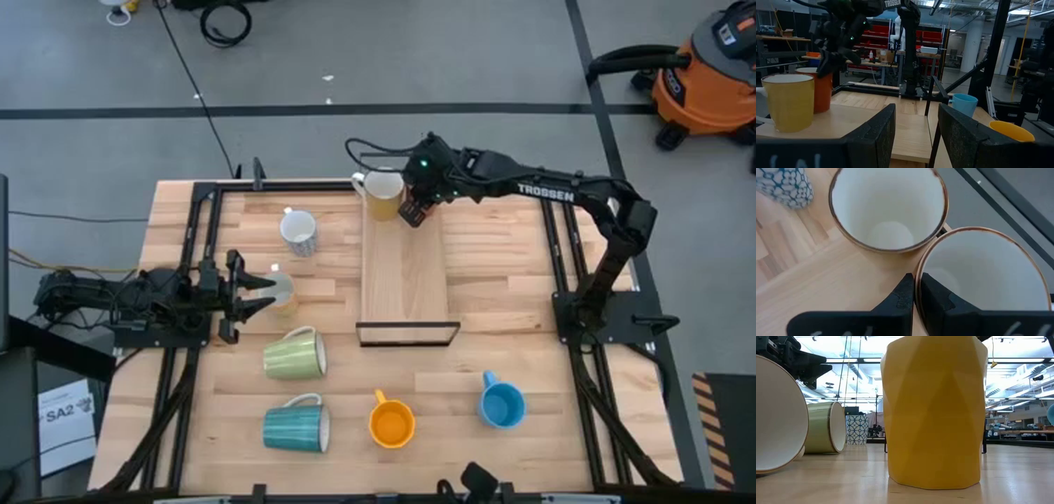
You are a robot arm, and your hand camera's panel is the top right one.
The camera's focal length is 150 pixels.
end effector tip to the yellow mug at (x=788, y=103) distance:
32 cm
